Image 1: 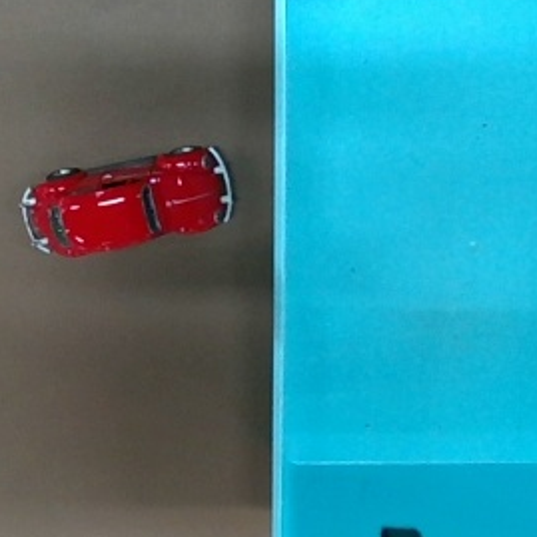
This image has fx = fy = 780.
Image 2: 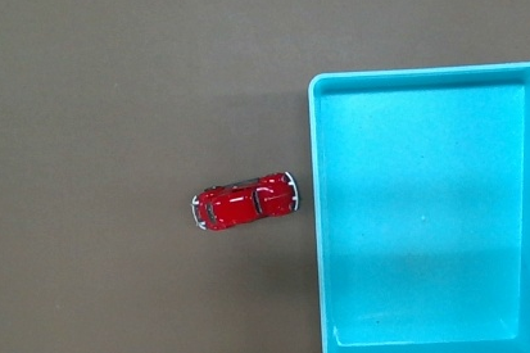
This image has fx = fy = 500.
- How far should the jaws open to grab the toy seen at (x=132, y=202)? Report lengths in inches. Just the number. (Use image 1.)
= 1.8
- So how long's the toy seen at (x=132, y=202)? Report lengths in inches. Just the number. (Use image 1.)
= 4.6
